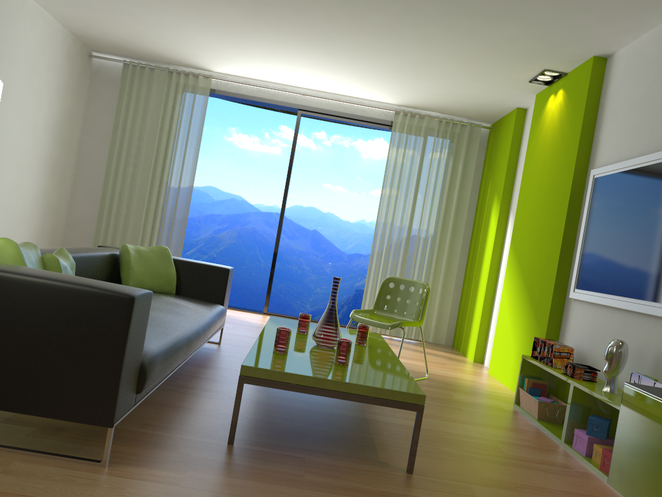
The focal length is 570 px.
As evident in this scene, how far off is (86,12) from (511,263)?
4.49m

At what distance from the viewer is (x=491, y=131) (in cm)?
666

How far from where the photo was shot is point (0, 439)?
2116 mm

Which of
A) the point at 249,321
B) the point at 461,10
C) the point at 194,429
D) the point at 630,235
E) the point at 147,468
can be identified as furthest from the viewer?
the point at 249,321

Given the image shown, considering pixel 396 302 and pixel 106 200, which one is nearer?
pixel 396 302

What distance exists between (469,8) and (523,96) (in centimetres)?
186

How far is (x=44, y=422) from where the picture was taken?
92.6 inches

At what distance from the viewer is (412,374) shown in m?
4.68

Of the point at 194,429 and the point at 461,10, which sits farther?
the point at 461,10

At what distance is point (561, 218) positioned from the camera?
4322 millimetres

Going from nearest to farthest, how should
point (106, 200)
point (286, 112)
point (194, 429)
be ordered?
point (194, 429) → point (106, 200) → point (286, 112)

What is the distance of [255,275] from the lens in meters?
12.8

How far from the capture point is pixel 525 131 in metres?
5.77

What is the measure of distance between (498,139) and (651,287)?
3439 millimetres

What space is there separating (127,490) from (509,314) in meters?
3.90

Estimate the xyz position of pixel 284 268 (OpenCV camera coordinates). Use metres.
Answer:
(-1.04, 0.44, 12.86)

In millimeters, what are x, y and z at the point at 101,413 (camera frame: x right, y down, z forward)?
(-810, 582, 2021)

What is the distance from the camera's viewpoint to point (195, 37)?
541cm

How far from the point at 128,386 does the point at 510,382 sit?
3.51m

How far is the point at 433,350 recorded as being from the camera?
619cm

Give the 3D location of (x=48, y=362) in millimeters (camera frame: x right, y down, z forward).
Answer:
(-988, 396, 2003)

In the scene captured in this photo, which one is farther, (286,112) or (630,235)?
(286,112)

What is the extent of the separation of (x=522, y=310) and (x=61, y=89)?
5.03 m
